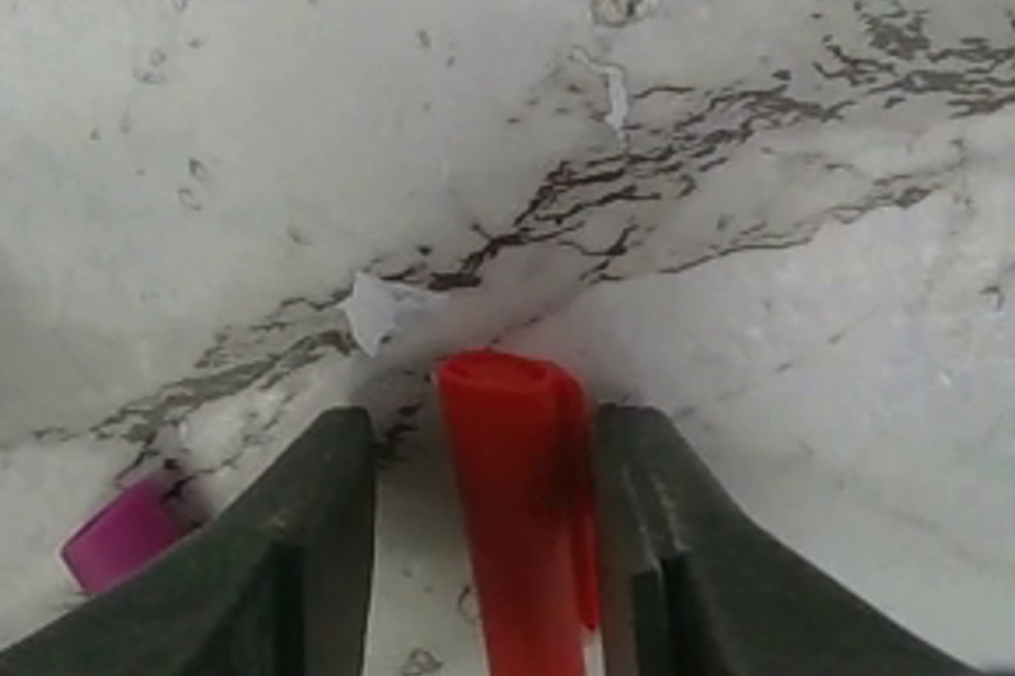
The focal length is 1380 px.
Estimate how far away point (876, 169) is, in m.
0.14
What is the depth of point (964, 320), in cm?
14.7
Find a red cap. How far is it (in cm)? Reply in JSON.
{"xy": [519, 520], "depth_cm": 14.8}
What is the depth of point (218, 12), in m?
0.14
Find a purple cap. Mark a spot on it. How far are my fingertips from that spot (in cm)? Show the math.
Where the fingertips would meet: at (485, 432), depth ≈ 14.9 cm
Purple cap: at (124, 537), depth ≈ 14.9 cm
Ahead = object depth - fingertip depth = 14.9 - 14.9 = 0.0 cm
Right of the fingertips ≈ -3.9 cm
Down from the fingertips ≈ 1.2 cm
Straight-line distance = √(ahead² + right² + down²) = √(0.0² + (-3.9)² + 1.2²) = 4.1 cm
